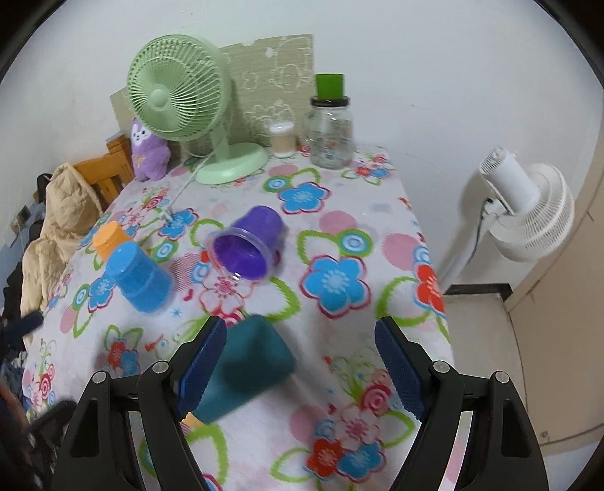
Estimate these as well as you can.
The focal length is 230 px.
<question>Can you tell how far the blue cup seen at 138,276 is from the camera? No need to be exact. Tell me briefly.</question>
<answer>The blue cup seen at 138,276 has a depth from the camera of 21 cm.</answer>
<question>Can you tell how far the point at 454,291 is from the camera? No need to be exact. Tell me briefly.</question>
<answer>The point at 454,291 has a depth from the camera of 96 cm.</answer>
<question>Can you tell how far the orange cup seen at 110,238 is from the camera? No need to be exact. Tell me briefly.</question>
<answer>The orange cup seen at 110,238 has a depth from the camera of 24 cm.</answer>
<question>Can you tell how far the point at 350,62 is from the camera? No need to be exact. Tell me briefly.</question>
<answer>The point at 350,62 has a depth from the camera of 36 cm.</answer>
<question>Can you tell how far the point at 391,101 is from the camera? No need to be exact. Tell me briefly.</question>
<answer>The point at 391,101 has a depth from the camera of 42 cm.</answer>
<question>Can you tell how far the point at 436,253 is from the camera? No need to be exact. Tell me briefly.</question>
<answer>The point at 436,253 has a depth from the camera of 76 cm.</answer>
